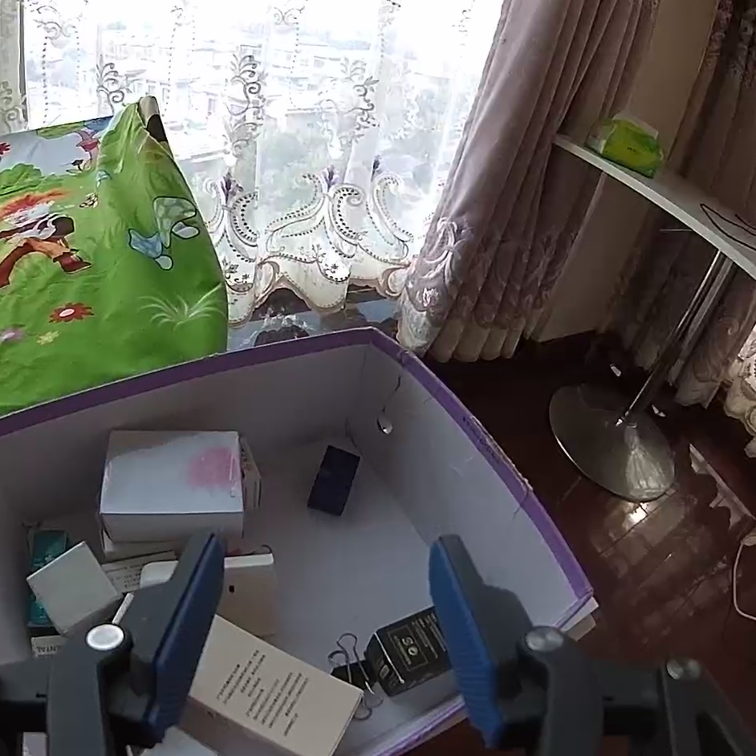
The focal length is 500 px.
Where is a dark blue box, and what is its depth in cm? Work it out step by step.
Location: (334, 480)
Edges: (322, 513), (345, 449)
Apparent size = sqrt((345 - 322)^2 + (513 - 449)^2) = 68 px
Real size: about 5.4 cm
Distance from the camera = focal length * real size / apparent size = 500 * 5.4 / 68 = 39.7 cm
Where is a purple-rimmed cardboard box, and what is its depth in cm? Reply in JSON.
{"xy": [489, 477], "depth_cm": 30.0}
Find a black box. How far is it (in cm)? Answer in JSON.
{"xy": [412, 649], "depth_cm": 27.3}
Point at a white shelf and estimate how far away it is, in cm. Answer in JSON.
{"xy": [697, 212], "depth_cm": 65.0}
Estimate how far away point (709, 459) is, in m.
1.324
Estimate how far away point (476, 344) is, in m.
1.188
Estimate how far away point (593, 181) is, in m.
0.956
